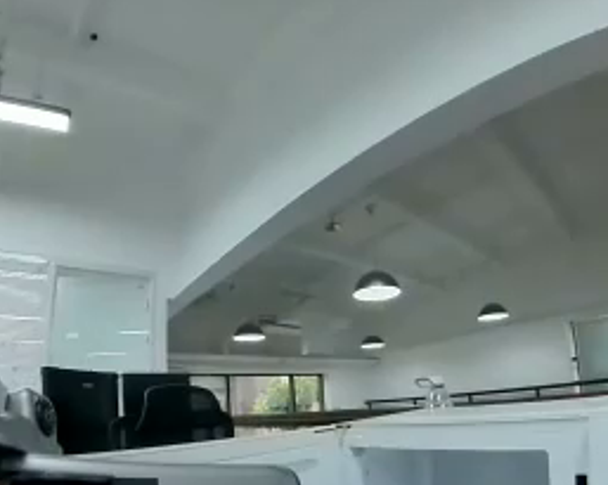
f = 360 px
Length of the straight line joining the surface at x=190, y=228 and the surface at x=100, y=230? 0.87 meters
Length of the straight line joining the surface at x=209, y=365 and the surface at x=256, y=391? 0.92 meters
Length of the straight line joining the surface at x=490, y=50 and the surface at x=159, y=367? 3.39 meters
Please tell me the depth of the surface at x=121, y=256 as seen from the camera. 3.42 meters
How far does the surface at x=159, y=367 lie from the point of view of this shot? 3.20 meters
